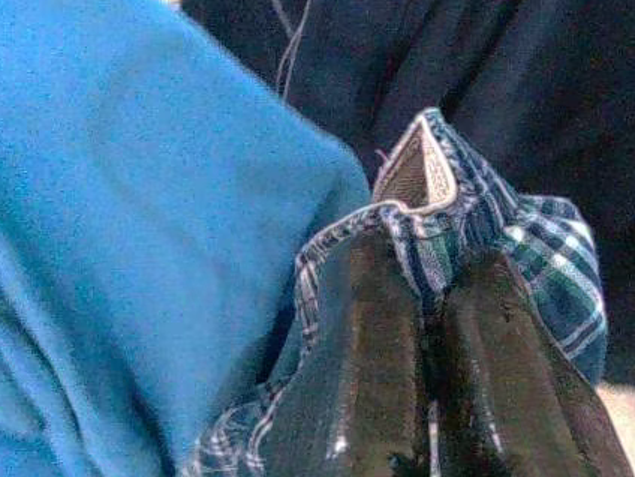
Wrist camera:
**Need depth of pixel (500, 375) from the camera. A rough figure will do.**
0.06 m

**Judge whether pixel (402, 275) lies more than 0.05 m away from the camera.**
yes

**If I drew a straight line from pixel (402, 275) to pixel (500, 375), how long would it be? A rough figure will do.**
0.02 m

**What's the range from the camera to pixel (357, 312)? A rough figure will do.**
0.07 m

